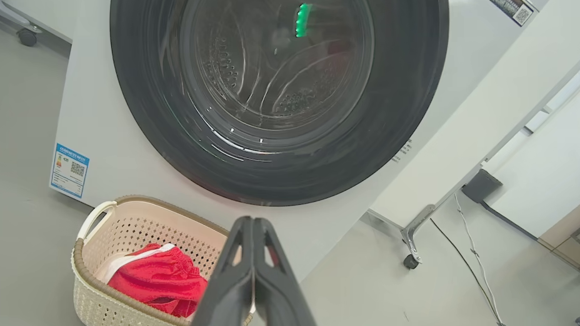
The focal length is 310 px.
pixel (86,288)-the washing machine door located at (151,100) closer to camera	Pixel (86,288)
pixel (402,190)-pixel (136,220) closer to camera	Pixel (136,220)
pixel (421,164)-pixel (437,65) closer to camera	Pixel (437,65)
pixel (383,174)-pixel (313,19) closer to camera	Pixel (313,19)
